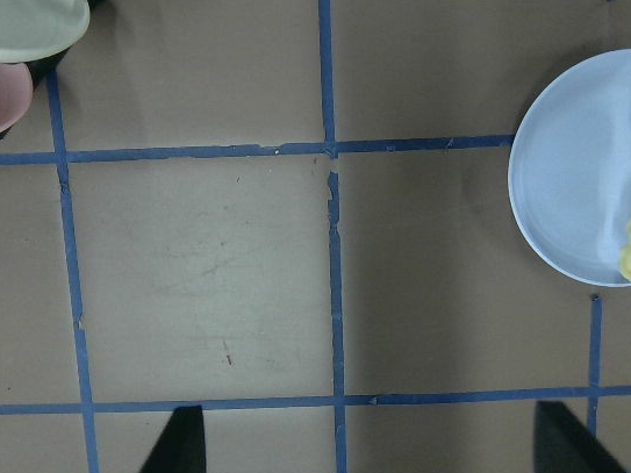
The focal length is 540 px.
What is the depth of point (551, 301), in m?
0.499
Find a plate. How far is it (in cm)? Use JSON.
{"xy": [573, 167], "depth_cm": 47.6}
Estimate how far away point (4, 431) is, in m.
0.520
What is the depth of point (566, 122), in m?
0.469
